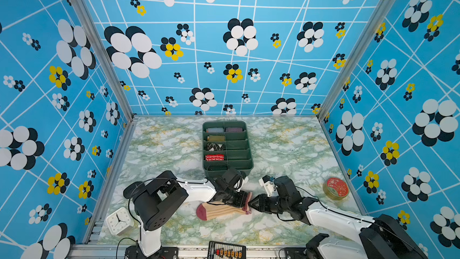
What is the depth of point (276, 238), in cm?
80.0
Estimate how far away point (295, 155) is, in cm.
104.8
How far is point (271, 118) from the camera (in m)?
1.221
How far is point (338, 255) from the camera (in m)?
0.572
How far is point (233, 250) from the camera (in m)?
0.758
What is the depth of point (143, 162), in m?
1.024
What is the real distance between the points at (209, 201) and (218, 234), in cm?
22.8
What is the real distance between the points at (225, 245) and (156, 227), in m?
0.385
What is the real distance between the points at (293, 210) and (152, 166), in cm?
67.8
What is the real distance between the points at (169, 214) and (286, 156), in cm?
74.2
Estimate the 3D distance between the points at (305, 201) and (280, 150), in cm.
44.0
